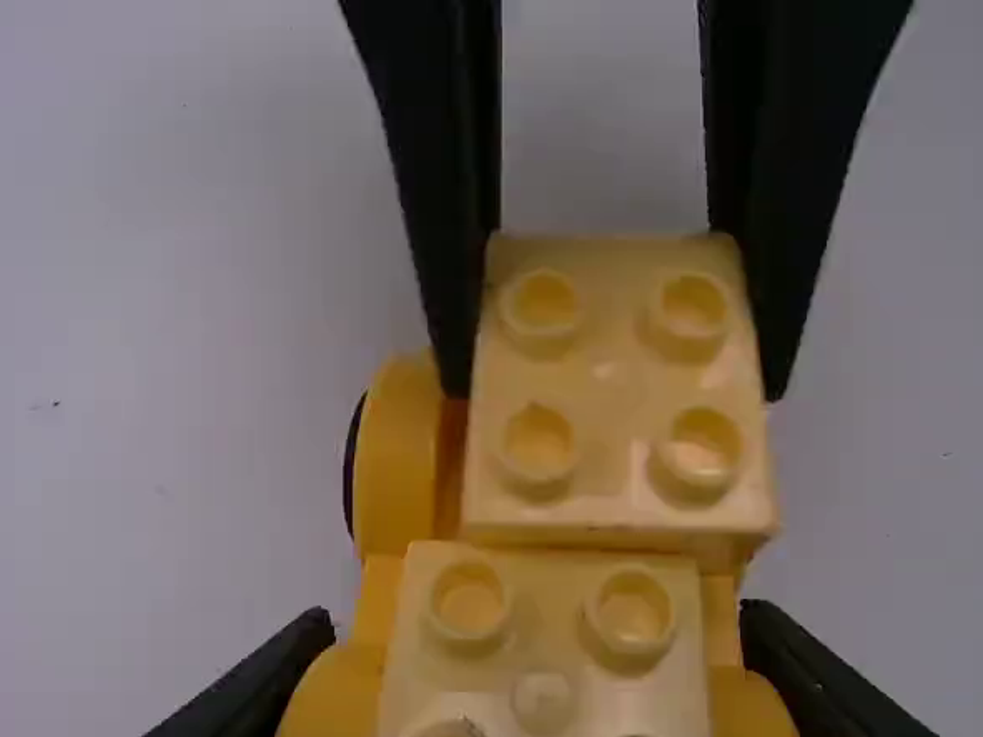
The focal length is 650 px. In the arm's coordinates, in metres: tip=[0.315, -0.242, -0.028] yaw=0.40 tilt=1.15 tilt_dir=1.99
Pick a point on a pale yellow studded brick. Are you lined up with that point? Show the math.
Pale yellow studded brick: pixel (548, 641)
Going straight down, the gripper lands at: (538, 641)
Offset right in the image ~ 0.002 m
Offset up in the image ~ -0.010 m
Image right, in the arm's axes = (cos(yaw), sin(yaw)) = (cos(0.40), sin(0.40)) = (0.921, 0.389)
Image up, in the arm's axes = (-sin(yaw), cos(yaw)) = (-0.389, 0.921)
Move = offset right * image right + offset up * image up = 0.002 * (0.921, 0.389) + (-0.010) * (-0.389, 0.921) = (0.006, -0.008) m
New position = tip + move = (0.315, -0.242) + (0.006, -0.008) = (0.321, -0.250) m
Distance to move = sqrt(0.006**2 + (-0.008)**2) = 0.010 m
Lined up (within 0.02 m)? 0.010 < 0.02, so yes
